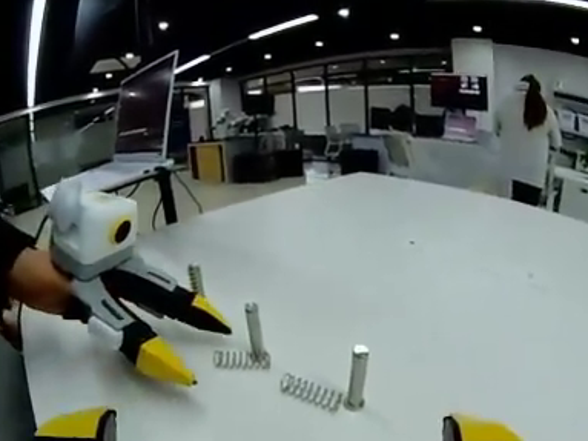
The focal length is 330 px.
Range to point 360,411? Tell me briefly.
The depth is 0.22 m.
how far point 13,166 from point 333,100
Tell me briefly.
Approximately 6.10 m.
How far is point 333,100 from me, looking through this camera? Tell me briefly.
5.98 m.
I need to know: is point 31,128 over 2 m from the camera?
yes
how far away is point 13,166 from the camera in this shot
Tell me briefly.
Estimated at 4.18 m.
Is the separation between point 438,218 and the camera under 1 m?
yes
Estimate the distance from the camera to point 40,294. Tell me briefly.
I'd say 0.23 m.
Could you estimate how far point 278,80 is from the camera? Tell me briefly.
6.26 m.
